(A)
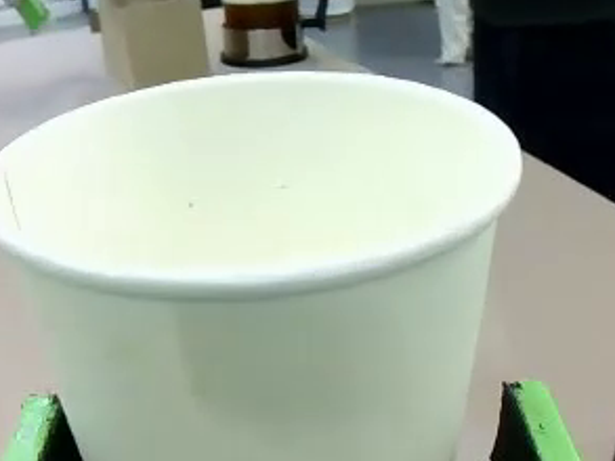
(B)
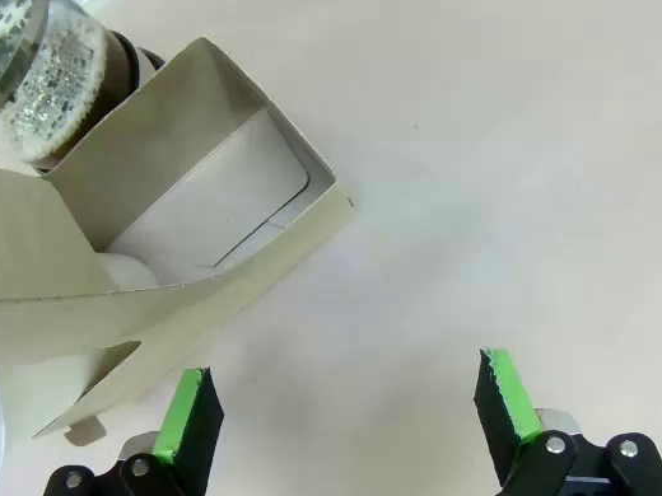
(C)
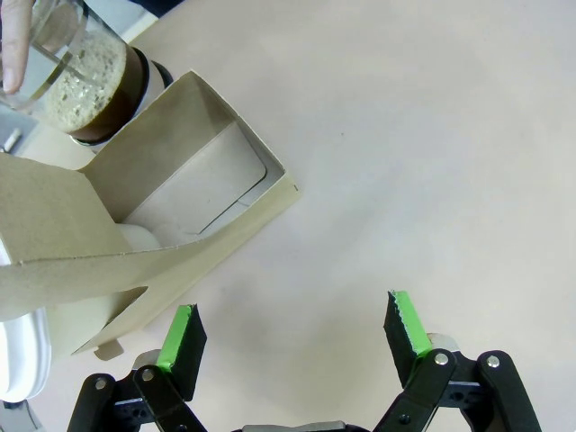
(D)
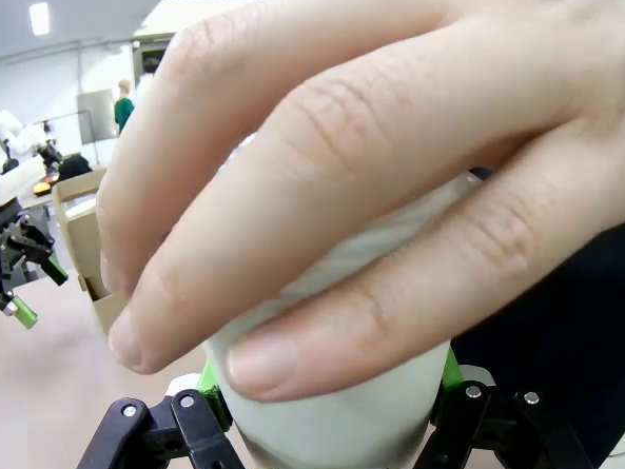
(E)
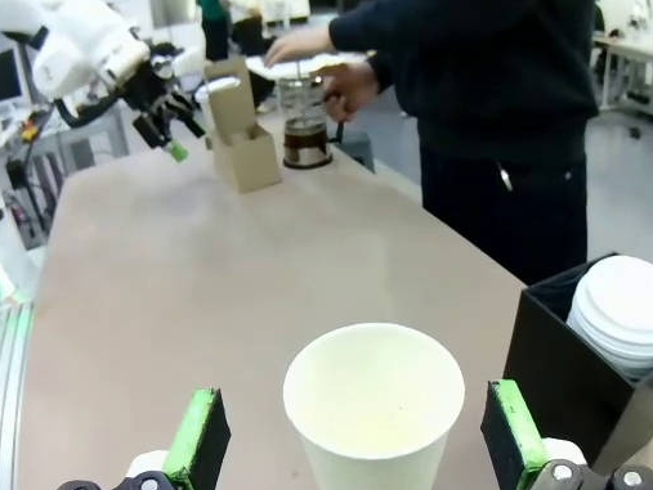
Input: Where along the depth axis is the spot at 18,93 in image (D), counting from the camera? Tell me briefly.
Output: Roughly 4.346 m from the viewpoint.
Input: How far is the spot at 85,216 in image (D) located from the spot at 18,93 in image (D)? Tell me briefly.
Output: About 6.125 m apart.
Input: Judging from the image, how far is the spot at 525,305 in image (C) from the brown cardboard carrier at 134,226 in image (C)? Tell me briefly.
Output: Approximately 0.331 m.
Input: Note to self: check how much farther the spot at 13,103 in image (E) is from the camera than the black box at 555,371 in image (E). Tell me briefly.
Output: Around 2.284 m deeper.
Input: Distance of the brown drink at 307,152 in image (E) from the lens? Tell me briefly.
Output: About 0.886 m from the camera.
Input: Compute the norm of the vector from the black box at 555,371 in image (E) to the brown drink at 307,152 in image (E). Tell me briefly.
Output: About 0.685 m.
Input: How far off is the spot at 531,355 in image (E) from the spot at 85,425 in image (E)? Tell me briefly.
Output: Roughly 0.412 m.
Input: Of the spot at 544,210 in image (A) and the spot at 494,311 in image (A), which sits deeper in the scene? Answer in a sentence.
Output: That's the spot at 544,210 in image (A).
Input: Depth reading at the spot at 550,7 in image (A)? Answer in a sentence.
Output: I'd say 0.584 m.
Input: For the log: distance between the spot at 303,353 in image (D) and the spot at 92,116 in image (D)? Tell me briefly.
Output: Just about 6.557 m.
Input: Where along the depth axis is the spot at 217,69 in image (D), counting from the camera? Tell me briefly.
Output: Roughly 0.061 m.
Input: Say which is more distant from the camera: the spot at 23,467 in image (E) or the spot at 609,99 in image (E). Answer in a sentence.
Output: That would be the spot at 609,99 in image (E).
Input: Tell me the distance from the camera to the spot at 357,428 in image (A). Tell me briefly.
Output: Approximately 0.102 m.
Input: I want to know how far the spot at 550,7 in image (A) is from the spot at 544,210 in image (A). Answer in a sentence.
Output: The distance is about 0.209 m.
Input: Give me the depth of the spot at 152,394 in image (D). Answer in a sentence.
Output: I'd estimate 0.371 m.
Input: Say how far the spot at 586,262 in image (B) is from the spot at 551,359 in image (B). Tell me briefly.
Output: About 0.056 m apart.
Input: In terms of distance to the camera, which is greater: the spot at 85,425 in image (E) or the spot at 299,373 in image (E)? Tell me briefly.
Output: Farther: the spot at 85,425 in image (E)
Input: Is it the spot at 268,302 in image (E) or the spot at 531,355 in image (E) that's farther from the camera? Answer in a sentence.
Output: The spot at 268,302 in image (E) is farther.
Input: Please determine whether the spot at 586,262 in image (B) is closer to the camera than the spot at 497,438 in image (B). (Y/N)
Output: N
